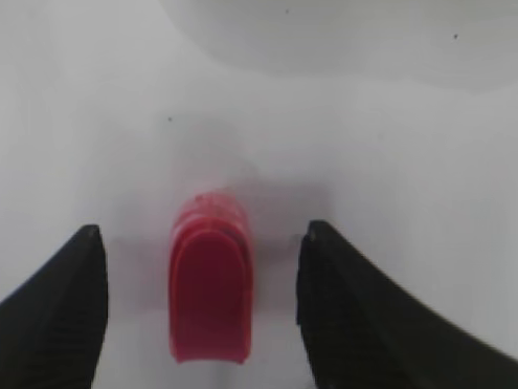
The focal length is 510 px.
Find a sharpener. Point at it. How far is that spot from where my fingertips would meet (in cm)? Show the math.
Where the fingertips would meet: pixel (199, 237), depth ≈ 12.1 cm
Sharpener: pixel (211, 292), depth ≈ 11.4 cm
Forward = object depth - fingertip depth = 11.4 - 12.1 = -0.7 cm
Right of the fingertips ≈ 0.3 cm
Down from the fingertips ≈ 1.0 cm
Total distance = sqrt(forward^2 + right^2 + down^2) = sqrt((-0.7)^2 + 0.3^2 + 1.0^2) = 1.3 cm
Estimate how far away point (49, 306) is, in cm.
8.3
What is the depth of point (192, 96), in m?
0.147
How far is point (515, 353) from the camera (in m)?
0.143
